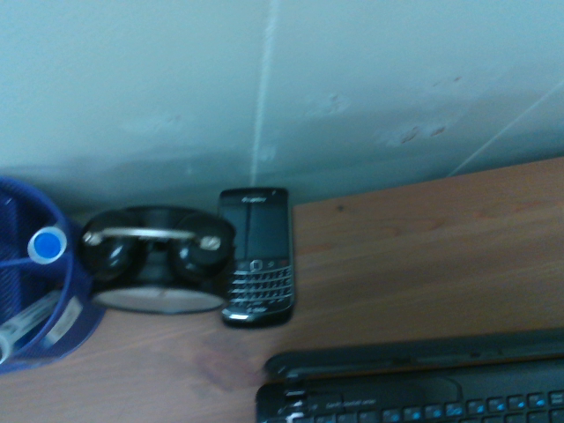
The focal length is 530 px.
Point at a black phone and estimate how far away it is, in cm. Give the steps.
Pixel: (256, 254)
Opposite edges: (254, 188), (259, 321)
Span in the image = √((259 - 254)² + (321 - 188)²) = 133 px
Physical span ≈ 11.0 cm
Distance = focal length · physical span / span in the image = 530 · 11.0 / 133 = 43.8 cm
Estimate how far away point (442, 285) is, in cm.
45.5
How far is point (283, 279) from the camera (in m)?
0.433
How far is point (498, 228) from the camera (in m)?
0.473
